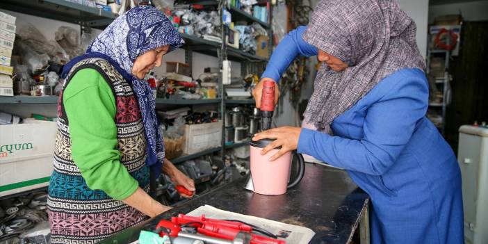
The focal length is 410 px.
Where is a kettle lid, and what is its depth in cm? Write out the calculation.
Pixel: (262, 143)
Edge pixels: (249, 143), (281, 146)
Size in the image = √((281 − 249)² + (146 − 143)²) = 32 px
Real size ≈ 11.1 cm
Distance = focal length × real size ÷ size in the image = 410 × 11.1 ÷ 32 = 142.2 cm
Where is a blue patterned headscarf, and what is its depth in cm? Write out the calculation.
Pixel: (124, 57)
Edge pixels: (128, 11), (156, 175)
Size in the image = √((156 − 128)² + (175 − 11)²) = 166 px
Real size ≈ 59.1 cm
Distance = focal length × real size ÷ size in the image = 410 × 59.1 ÷ 166 = 146.0 cm
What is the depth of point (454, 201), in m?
1.532
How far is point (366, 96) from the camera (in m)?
1.359
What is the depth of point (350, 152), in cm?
131.5
